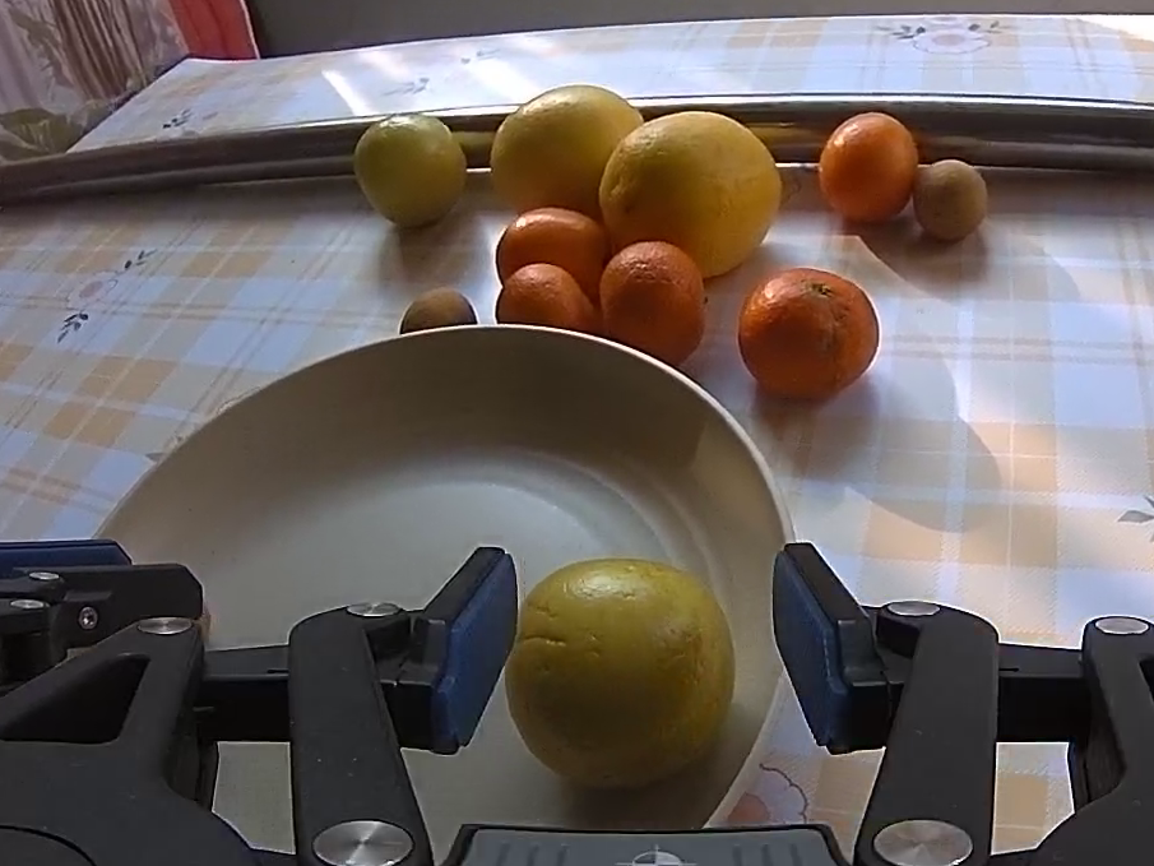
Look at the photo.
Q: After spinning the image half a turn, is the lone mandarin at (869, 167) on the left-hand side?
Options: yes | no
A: yes
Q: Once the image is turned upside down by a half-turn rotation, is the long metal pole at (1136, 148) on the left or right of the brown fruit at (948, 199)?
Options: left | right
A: left
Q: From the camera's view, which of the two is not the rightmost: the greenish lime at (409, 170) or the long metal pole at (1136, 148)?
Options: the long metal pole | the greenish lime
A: the greenish lime
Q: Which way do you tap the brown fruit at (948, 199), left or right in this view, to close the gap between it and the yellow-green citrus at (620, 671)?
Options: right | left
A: left
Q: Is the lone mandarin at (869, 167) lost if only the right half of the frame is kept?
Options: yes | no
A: no
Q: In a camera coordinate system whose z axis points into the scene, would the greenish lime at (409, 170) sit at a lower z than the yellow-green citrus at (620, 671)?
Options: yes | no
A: no
